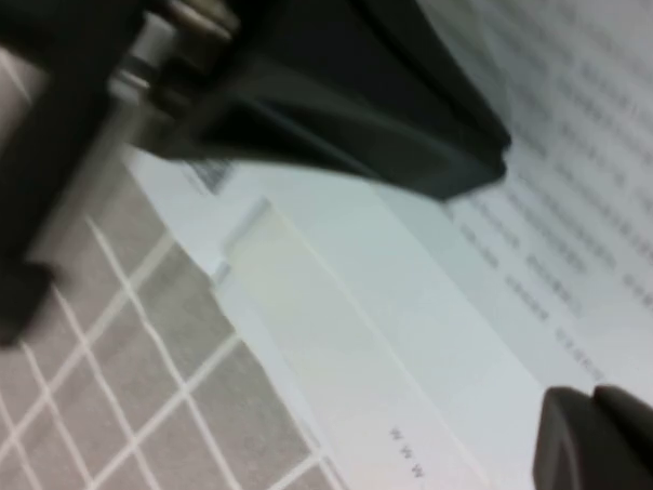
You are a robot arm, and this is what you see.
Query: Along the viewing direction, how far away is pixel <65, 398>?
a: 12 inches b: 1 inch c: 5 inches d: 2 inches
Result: a
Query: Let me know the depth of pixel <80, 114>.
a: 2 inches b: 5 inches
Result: b
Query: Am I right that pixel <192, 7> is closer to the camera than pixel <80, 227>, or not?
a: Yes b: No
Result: a
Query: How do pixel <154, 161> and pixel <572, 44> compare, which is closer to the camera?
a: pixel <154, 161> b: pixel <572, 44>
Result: b
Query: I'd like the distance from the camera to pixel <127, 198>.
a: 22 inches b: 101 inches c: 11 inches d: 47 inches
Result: c
